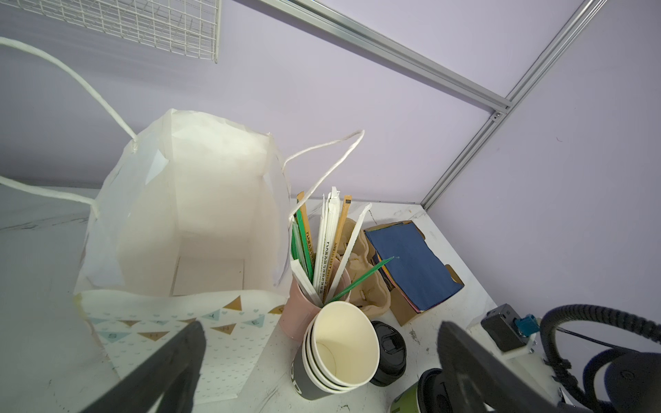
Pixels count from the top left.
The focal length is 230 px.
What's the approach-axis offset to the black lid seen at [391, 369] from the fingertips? roughly 16.1 centimeters
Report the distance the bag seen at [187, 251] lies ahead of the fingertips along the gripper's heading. roughly 27.2 centimeters
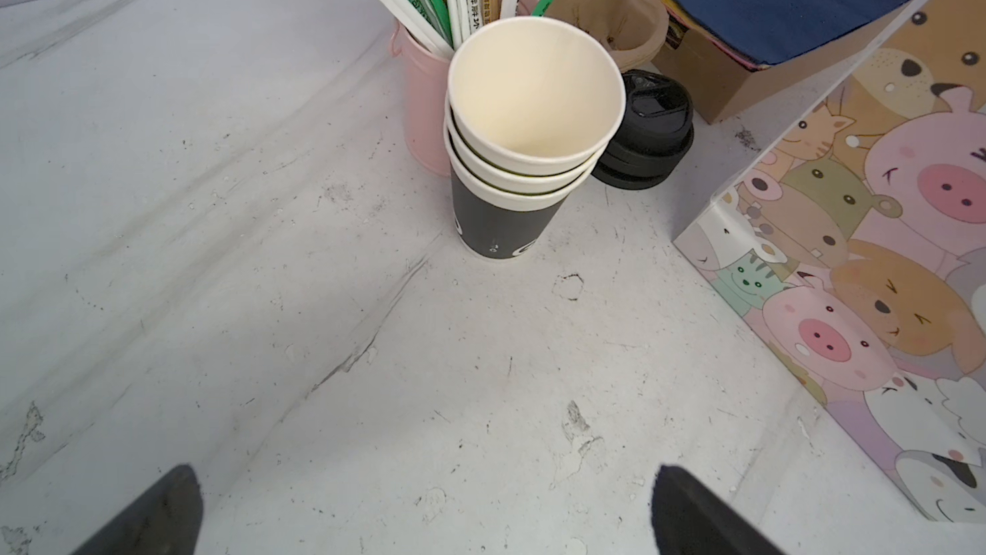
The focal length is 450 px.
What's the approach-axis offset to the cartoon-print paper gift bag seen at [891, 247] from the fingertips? roughly 12.7 centimeters
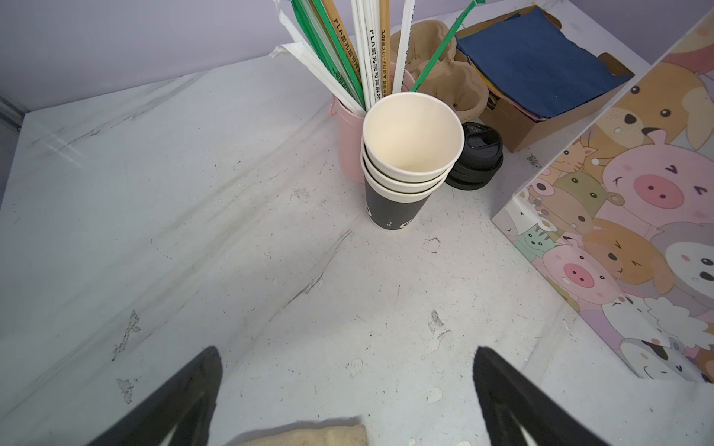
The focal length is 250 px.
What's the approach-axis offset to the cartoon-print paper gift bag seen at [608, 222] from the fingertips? roughly 12.8 centimeters
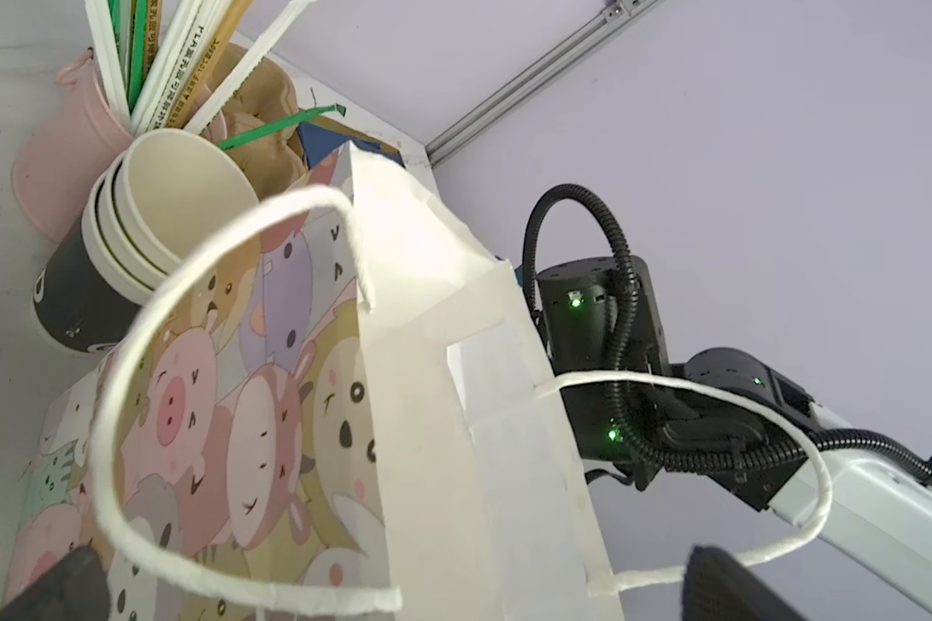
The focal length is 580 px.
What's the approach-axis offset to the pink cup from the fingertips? roughly 28.5 centimeters
